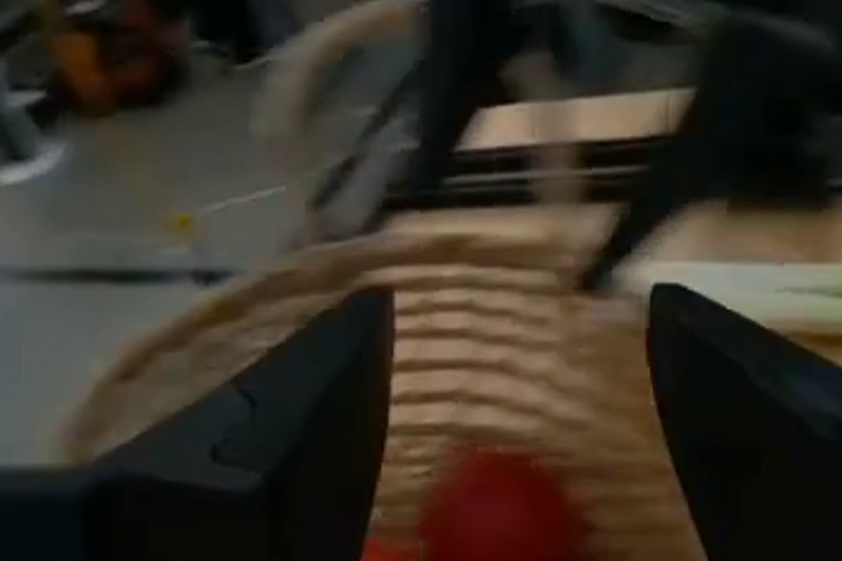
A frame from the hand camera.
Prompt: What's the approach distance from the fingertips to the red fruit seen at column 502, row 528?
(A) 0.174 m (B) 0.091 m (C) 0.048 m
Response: A

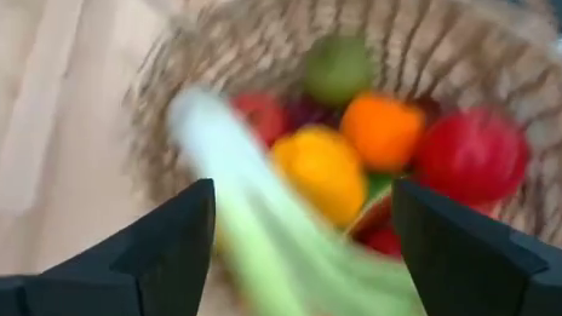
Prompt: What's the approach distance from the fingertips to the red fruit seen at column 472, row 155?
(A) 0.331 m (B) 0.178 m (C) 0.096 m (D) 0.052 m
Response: B

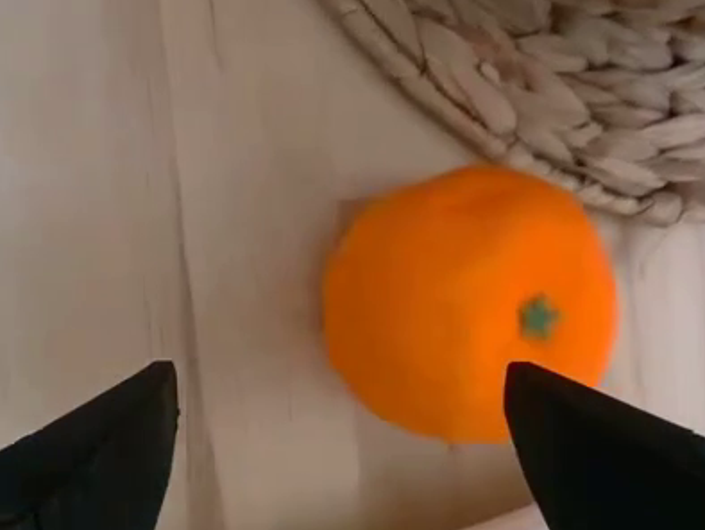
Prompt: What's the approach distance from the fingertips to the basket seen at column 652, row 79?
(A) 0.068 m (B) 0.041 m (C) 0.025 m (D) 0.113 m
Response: D

